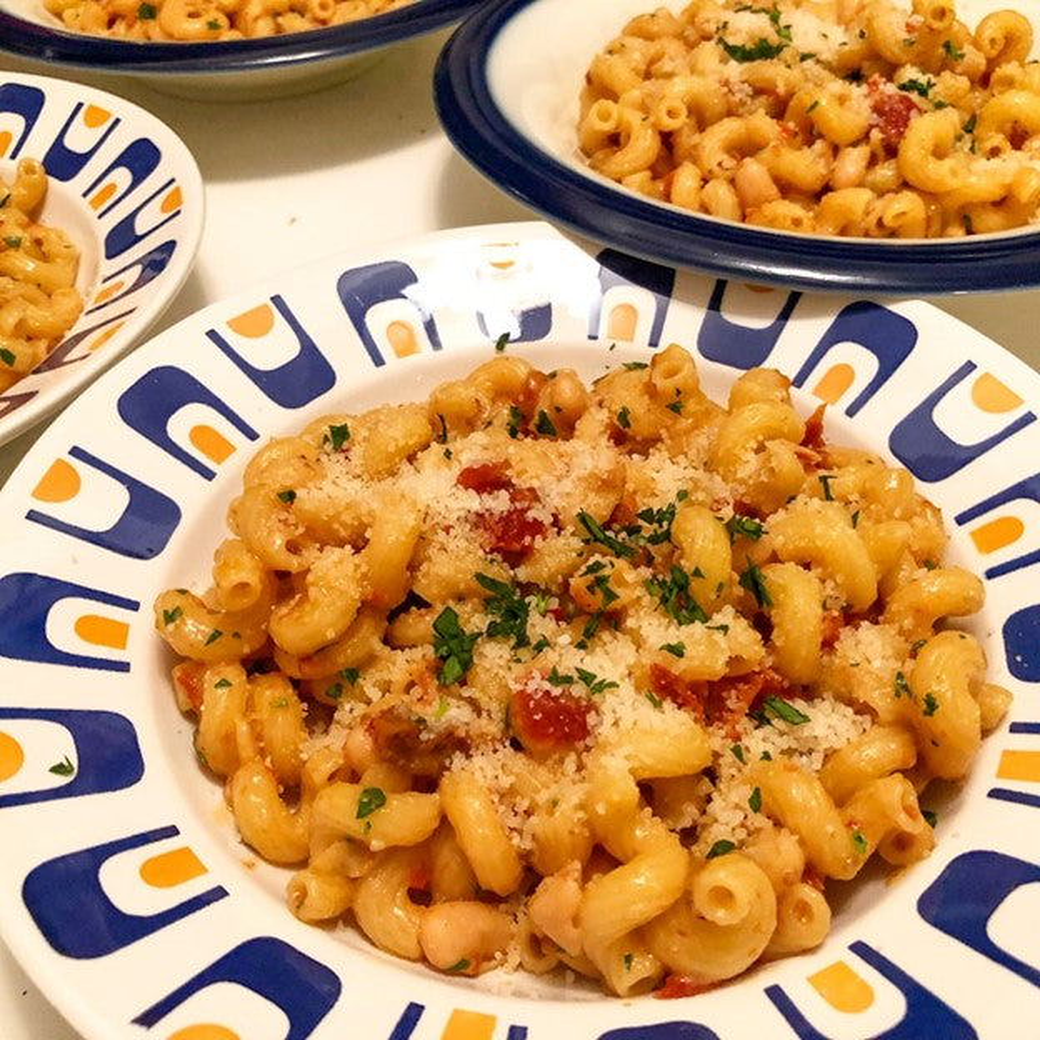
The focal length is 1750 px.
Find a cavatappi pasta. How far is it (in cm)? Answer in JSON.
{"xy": [582, 672], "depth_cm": 34.4}
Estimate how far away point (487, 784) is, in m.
0.341
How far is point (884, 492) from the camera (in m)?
0.375
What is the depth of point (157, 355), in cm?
40.9
